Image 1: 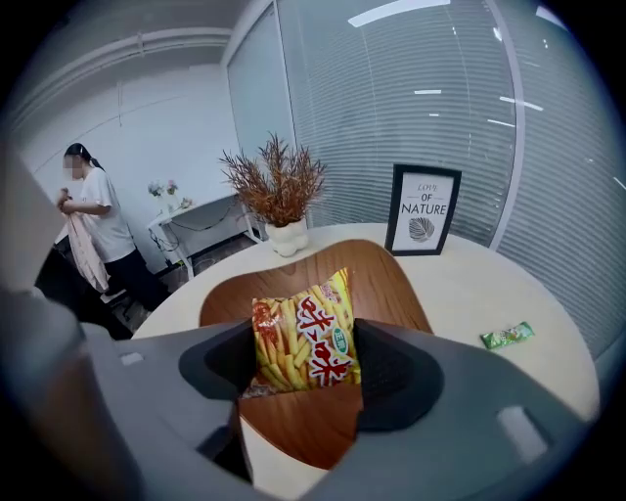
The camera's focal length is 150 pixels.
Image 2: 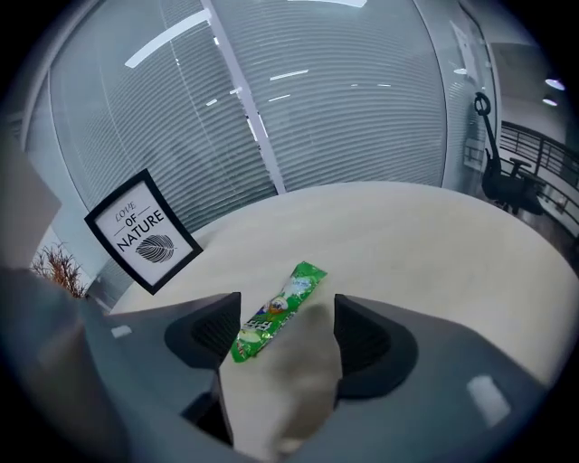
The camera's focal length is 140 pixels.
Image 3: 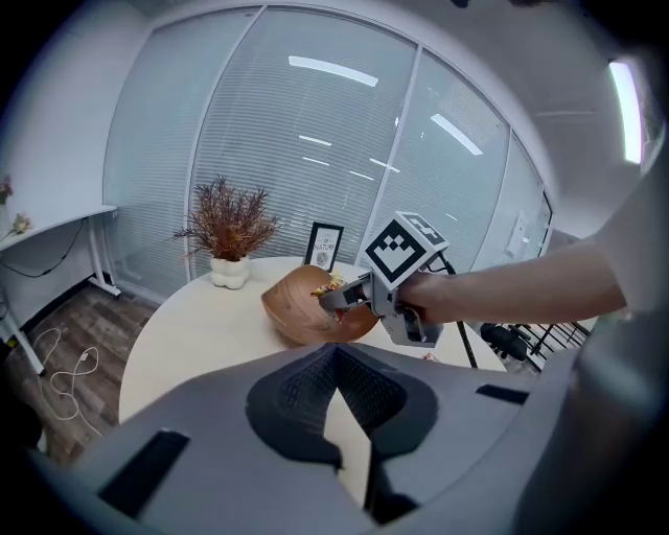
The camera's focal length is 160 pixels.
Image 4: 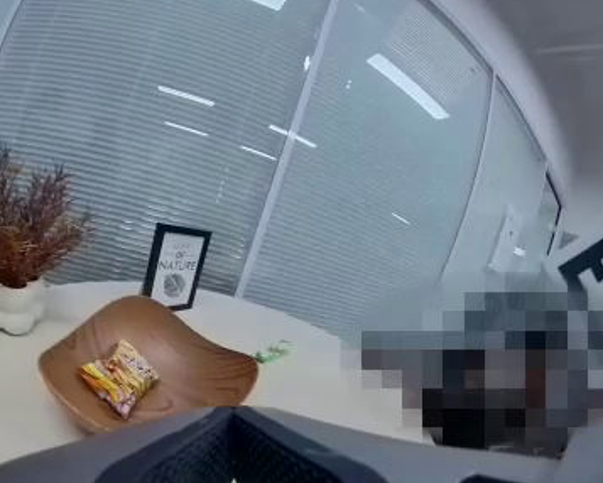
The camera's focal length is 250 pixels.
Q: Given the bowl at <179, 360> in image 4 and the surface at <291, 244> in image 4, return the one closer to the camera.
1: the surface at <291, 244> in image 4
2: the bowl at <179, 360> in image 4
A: 2: the bowl at <179, 360> in image 4
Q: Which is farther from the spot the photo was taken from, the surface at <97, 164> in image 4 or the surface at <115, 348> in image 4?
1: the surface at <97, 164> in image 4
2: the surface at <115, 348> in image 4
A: 1: the surface at <97, 164> in image 4
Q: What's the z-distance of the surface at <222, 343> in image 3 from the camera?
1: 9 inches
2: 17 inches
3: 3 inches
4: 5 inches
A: 1: 9 inches
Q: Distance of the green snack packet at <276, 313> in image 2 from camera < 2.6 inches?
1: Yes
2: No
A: 2: No
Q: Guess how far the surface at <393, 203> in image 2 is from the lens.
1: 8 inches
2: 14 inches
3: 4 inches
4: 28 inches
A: 1: 8 inches
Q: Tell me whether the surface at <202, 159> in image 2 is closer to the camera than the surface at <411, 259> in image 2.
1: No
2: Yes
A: 1: No
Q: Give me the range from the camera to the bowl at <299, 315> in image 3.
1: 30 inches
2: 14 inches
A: 2: 14 inches
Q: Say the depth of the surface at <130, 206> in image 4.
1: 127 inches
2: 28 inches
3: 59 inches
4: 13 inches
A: 2: 28 inches
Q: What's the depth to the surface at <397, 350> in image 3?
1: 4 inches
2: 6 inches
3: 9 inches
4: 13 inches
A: 4: 13 inches
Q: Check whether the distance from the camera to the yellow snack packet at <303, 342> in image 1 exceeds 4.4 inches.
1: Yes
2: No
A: 2: No
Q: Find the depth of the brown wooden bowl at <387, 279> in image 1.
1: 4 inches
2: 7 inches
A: 2: 7 inches
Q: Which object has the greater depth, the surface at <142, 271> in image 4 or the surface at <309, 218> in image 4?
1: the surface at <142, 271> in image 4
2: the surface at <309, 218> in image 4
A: 2: the surface at <309, 218> in image 4
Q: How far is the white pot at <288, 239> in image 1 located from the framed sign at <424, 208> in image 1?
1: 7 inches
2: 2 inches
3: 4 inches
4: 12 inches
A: 4: 12 inches
